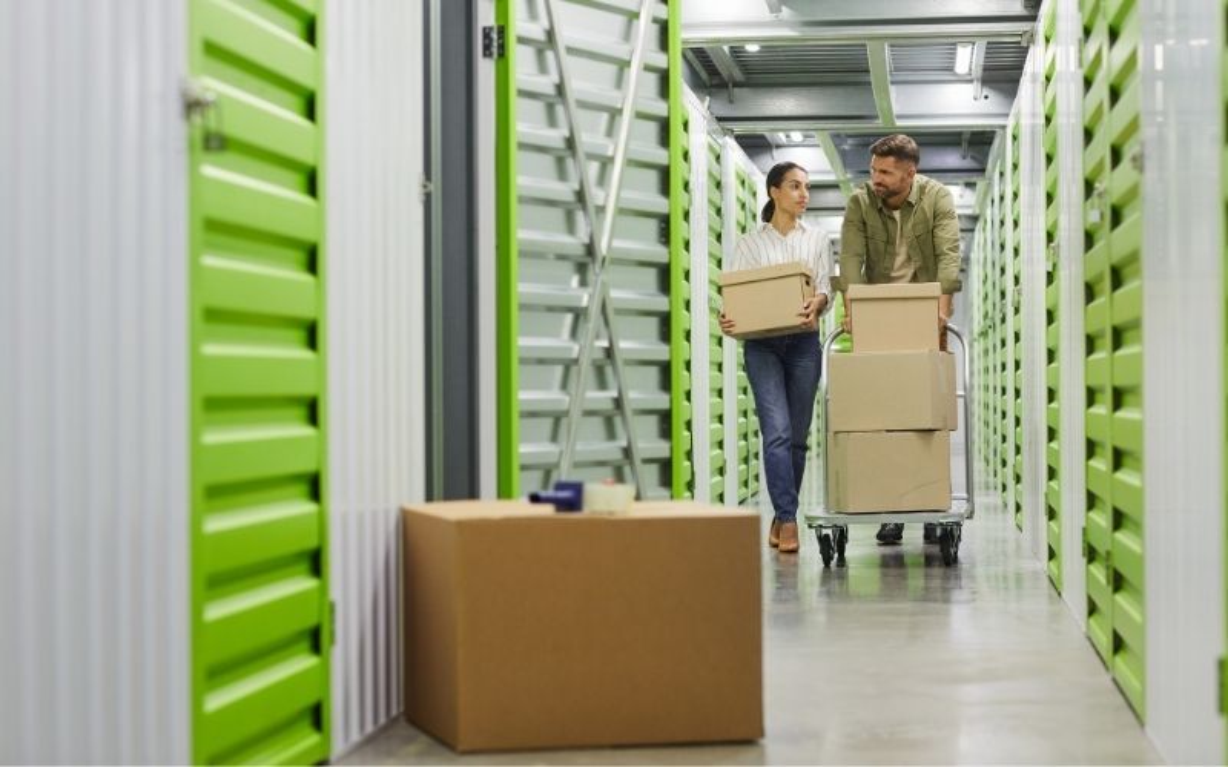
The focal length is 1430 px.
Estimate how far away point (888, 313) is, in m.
5.449
